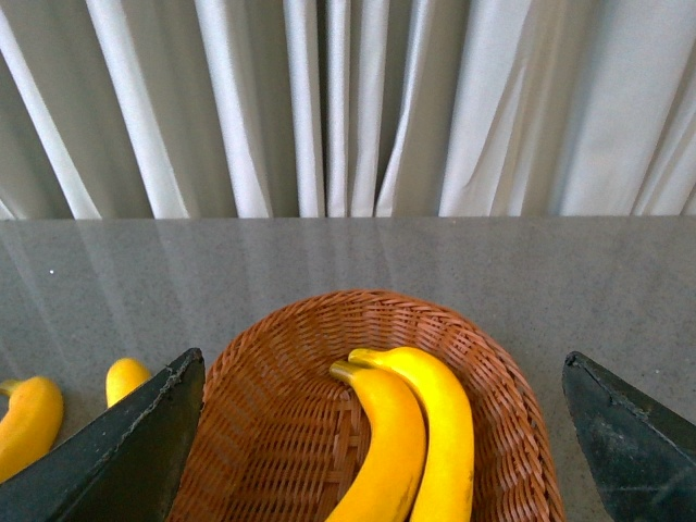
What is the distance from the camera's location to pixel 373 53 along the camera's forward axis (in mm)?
528

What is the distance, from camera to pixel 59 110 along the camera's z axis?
0.593 meters

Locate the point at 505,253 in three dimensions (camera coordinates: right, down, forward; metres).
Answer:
(0.209, -0.016, 0.574)

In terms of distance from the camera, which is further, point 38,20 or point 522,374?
point 38,20

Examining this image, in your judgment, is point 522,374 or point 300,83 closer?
point 522,374

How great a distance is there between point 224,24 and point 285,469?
498mm

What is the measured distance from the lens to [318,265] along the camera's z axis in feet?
1.849

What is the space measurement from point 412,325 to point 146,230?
0.466 metres

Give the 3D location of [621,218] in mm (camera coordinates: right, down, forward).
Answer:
(413, -72, 648)

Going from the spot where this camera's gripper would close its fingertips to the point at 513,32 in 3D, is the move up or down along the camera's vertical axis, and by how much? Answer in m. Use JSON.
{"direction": "up", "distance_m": 0.290}

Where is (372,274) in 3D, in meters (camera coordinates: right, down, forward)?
(0.031, 0.011, 0.543)

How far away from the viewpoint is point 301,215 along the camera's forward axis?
684 mm

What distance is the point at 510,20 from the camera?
0.486 metres

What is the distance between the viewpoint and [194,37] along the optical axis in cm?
56.9

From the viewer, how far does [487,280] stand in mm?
525

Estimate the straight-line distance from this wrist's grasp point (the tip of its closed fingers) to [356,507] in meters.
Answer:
0.183

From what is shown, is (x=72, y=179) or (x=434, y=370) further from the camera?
(x=72, y=179)

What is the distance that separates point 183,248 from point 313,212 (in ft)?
0.651

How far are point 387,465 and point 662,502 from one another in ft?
0.695

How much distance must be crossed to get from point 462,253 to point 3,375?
0.526m

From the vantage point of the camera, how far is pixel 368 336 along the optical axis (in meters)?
0.400

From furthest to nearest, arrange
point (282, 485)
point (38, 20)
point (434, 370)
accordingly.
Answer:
point (38, 20)
point (434, 370)
point (282, 485)

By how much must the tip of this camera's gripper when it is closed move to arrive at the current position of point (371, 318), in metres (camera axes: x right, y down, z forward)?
(0.014, 0.026, 0.297)

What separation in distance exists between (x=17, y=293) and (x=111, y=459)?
58.6 cm

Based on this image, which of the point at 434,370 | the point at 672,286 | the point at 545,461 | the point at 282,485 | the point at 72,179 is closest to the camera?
the point at 545,461

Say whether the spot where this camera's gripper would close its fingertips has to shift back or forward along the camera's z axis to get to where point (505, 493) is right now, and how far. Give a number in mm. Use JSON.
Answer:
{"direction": "forward", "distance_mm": 162}

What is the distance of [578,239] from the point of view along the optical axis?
0.599 meters
